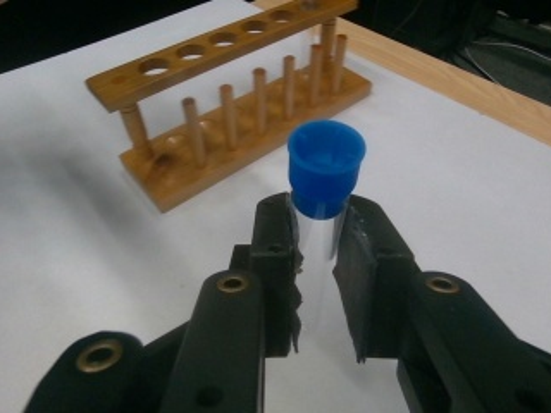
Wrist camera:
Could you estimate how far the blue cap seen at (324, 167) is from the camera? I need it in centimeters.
roughly 6.5 centimeters
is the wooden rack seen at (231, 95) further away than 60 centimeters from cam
no
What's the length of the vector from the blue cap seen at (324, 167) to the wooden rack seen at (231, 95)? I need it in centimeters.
roughly 21.8 centimeters
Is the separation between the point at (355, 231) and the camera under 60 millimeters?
no
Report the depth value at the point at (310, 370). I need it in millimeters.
roughly 209 millimeters
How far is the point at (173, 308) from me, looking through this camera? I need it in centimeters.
roughly 23.5 centimeters
